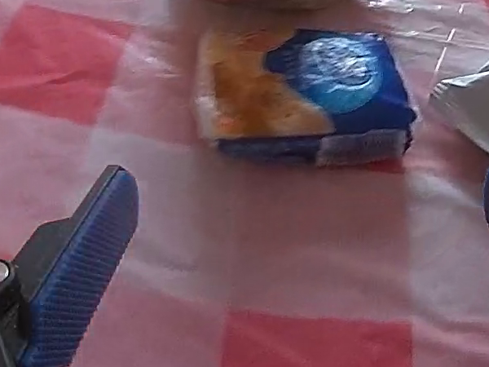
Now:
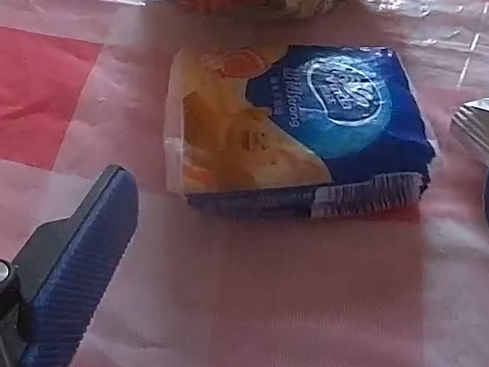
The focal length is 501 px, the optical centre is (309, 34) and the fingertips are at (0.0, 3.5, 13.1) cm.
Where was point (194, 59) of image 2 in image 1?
[219, 36]
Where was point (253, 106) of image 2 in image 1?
[270, 72]
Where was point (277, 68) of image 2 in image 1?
[289, 44]
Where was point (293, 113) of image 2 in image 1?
[303, 79]
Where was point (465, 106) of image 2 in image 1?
[442, 82]
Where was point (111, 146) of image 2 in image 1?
[145, 108]
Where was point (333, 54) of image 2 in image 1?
[334, 36]
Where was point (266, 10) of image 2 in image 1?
out of view
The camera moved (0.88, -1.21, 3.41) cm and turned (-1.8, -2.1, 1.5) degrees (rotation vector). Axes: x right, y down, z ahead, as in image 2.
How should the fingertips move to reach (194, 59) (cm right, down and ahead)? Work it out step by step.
In image 1: (219, 36)
Lens distortion: small
Without the rotation = (219, 36) rotated by (1.8, 2.1, -1.5) degrees = (238, 22)
Disparity in x = 238 - 194 = 44 px
Pixels from centre = 238 - 309 = -71 px
Depth = (focal length * move right - pixels from centre * move ahead) / disparity = (501 * 0.88 - (-71) * 3.41) / 44 = (440.88 - (-242.11)) / 44 = 682.99 / 44 = 15.5 cm
Right of the camera = (x - centre x) * depth / focal length = (194 - 309) * 15.5 / 501 = -3.6 cm
Down from the camera = (y - centre y) * depth / focal length = (59 - 34) * 15.5 / 501 = 0.8 cm
From the fingertips = (right, down, depth) - fingertips = (-3.6, 0.8, 15.5) - (0.0, 3.5, 13.1) = (-3.6, -2.7, 2.4) cm
Between the fingers? no
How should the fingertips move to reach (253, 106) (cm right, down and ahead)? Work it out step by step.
In image 1: (270, 72)
Lens distortion: small
Without the rotation = (270, 72) rotated by (1.8, 2.1, -1.5) degrees = (289, 57)
Disparity in y = 57 - 106 = -49 px
Pixels from centre = 57 - 34 = 23 px
Depth = (focal length * move down - pixels from centre * move ahead) / disparity = (501 * (-1.21) - 23 * 3.41) / (-49) = (-606.21 - 78.43) / (-49) = -684.64 / (-49) = 14.0 cm
Right of the camera = (x - centre x) * depth / focal length = (253 - 309) * 14.0 / 501 = -1.6 cm
Down from the camera = (y - centre y) * depth / focal length = (106 - 34) * 14.0 / 501 = 2.0 cm
From the fingertips = (right, down, depth) - fingertips = (-1.6, 2.0, 14.0) - (0.0, 3.5, 13.1) = (-1.6, -1.5, 0.9) cm
Between the fingers? maybe
